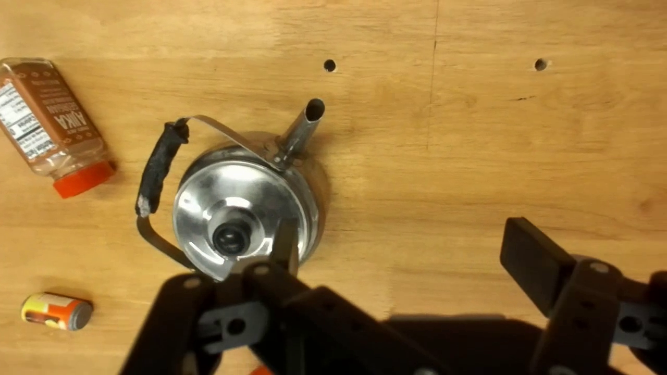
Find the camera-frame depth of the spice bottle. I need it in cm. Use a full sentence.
As far as I can tell, the spice bottle is 28.3 cm from the camera.
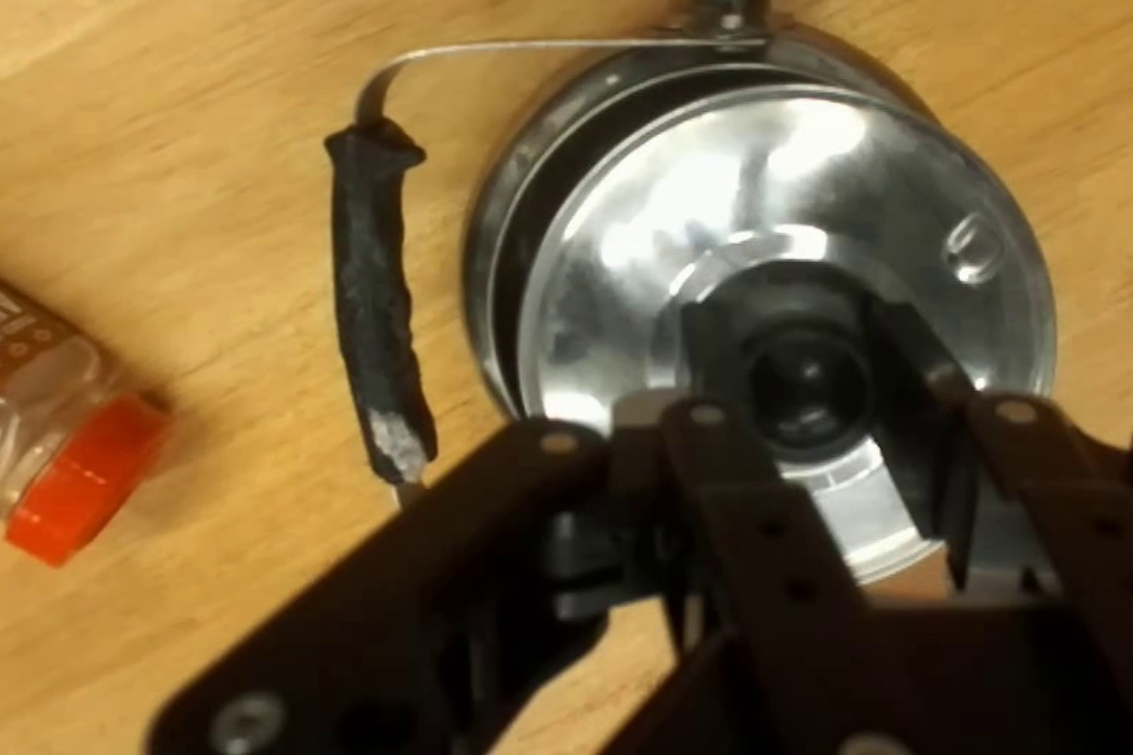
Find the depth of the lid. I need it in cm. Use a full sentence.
As far as I can tell, the lid is 16.8 cm from the camera.
